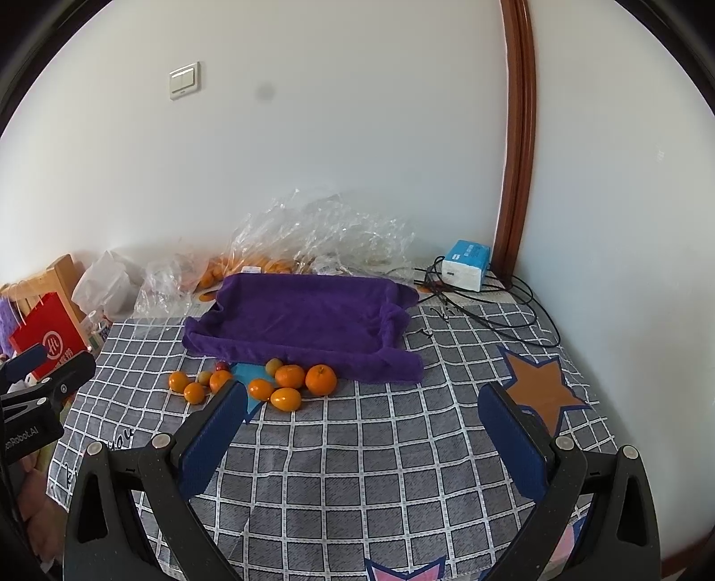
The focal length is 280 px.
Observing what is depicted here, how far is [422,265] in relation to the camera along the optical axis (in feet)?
2.18

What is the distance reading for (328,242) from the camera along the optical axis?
60.1 centimetres

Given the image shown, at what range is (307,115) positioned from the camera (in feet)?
1.63

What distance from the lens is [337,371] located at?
380 millimetres

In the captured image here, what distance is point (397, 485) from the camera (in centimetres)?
25.0

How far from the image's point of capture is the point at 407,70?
0.45 m

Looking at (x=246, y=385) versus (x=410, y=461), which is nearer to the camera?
(x=410, y=461)

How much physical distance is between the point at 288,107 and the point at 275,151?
0.363 ft

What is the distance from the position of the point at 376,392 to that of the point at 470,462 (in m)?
0.16

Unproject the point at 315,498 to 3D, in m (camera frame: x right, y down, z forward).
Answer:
(-0.050, 0.206, 0.238)

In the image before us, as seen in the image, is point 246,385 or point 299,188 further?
point 299,188

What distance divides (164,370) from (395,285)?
1.479ft

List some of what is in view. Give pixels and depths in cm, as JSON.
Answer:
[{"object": "purple towel", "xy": [304, 320], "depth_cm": 48.3}]

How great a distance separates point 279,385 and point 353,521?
0.20 metres

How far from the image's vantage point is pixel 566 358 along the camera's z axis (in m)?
0.41

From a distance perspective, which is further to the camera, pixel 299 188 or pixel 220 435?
pixel 299 188

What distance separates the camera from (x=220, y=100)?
1.462 feet

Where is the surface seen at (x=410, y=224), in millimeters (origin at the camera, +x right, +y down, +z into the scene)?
(108, -178, 589)
